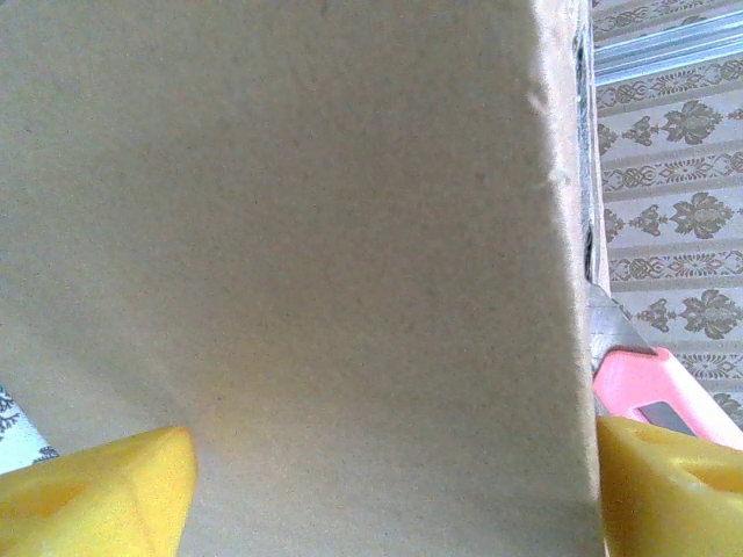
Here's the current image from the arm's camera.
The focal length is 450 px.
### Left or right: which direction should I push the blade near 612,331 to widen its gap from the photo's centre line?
right

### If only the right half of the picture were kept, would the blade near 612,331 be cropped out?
no

